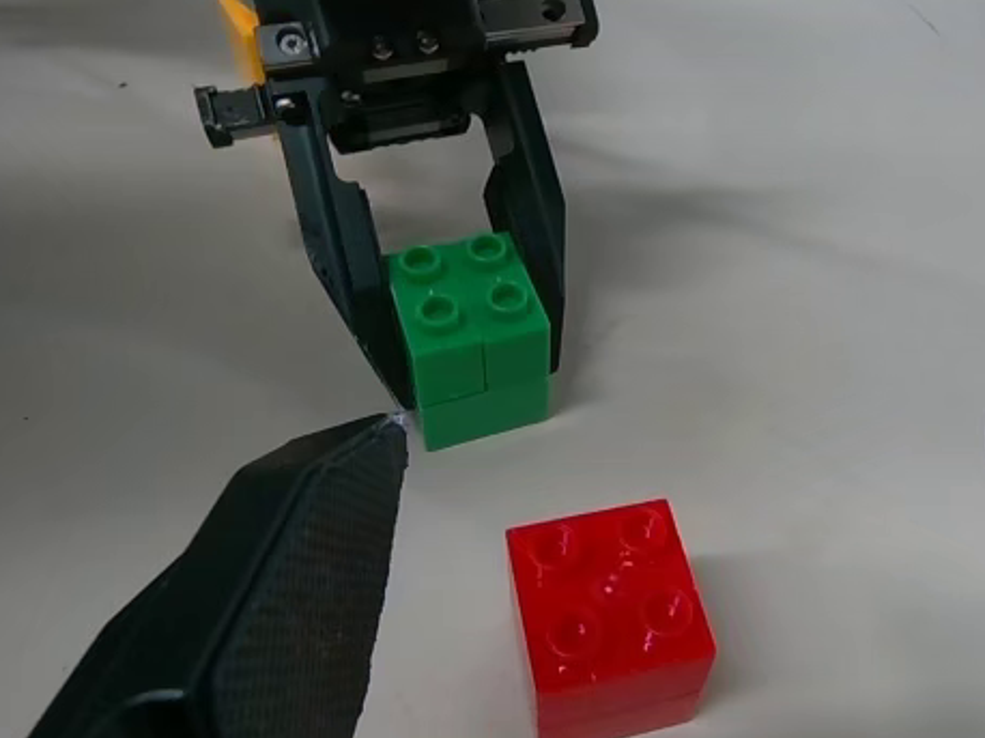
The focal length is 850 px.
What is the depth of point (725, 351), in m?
0.21
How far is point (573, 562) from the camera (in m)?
0.14
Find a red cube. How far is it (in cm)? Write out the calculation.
Position in the image: (614, 618)
Endpoints: (590, 515), (634, 732)
Size in pixels = √((634 - 590)² + (732 - 515)²) = 221 px
Actual size ≈ 3.9 cm
Depth = focal length × actual size / size in pixels = 850 × 3.9 / 221 = 15.0 cm
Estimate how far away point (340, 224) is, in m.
0.18
